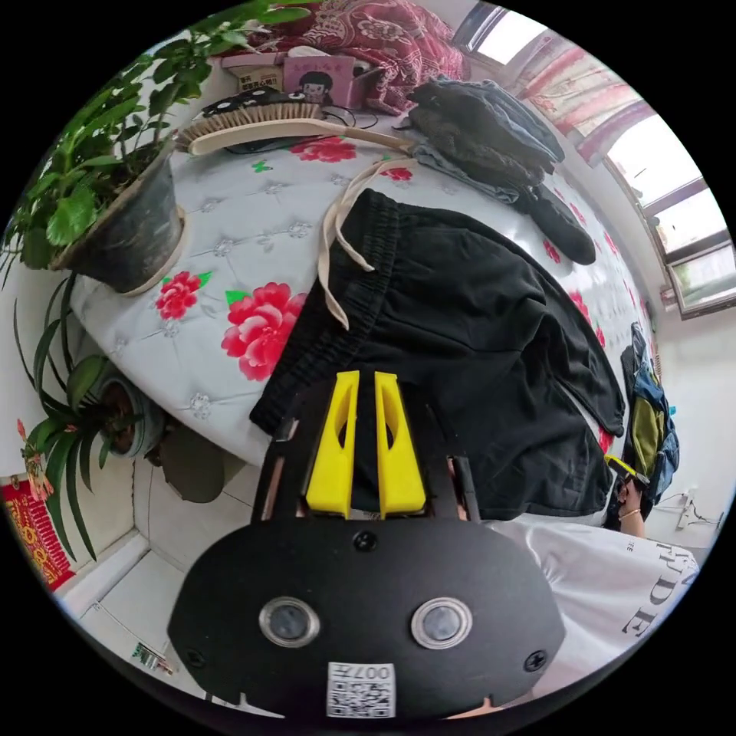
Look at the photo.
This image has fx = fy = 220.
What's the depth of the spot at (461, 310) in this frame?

around 342mm

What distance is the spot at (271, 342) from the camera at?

around 308mm

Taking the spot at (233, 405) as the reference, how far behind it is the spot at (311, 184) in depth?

around 70mm

